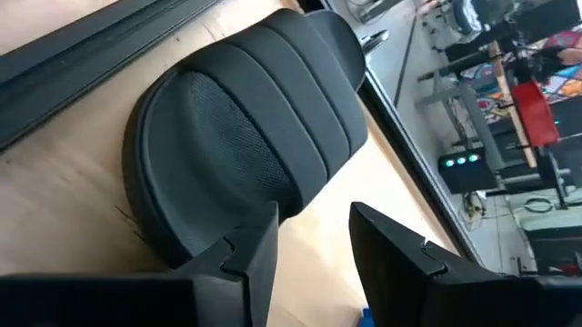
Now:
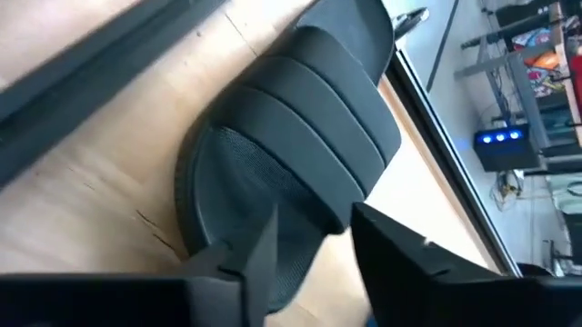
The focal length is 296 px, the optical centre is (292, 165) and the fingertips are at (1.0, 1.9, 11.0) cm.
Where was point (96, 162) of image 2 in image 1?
[73, 155]
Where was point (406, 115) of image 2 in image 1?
[376, 127]
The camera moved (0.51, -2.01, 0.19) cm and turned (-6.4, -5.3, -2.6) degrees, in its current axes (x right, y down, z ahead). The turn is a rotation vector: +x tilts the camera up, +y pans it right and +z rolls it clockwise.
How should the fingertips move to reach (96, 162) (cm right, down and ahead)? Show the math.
Same point in image 1: (73, 155)
Lens distortion: small
With the camera's turn undone = (73, 155) rotated by (6.4, 5.3, 2.6) degrees = (112, 114)
Disparity in y = 114 - 162 = -48 px
Pixels from centre = 114 - 165 = -51 px
Depth = (focal length * move down - pixels from centre * move ahead) / disparity = (296 * (-2.01) - (-51) * 0.19) / (-48) = (-594.96 - (-9.69)) / (-48) = -585.27 / (-48) = 12.2 cm
Right of the camera = (x - centre x) * depth / focal length = (96 - 292) * 12.2 / 296 = -8.1 cm
Down from the camera = (y - centre y) * depth / focal length = (162 - 165) * 12.2 / 296 = -0.1 cm
From the fingertips = (right, down, depth) - fingertips = (-8.1, -0.1, 12.2) - (1.0, 1.9, 11.0) = (-9.1, -2.0, 1.2) cm
Between the fingers? no
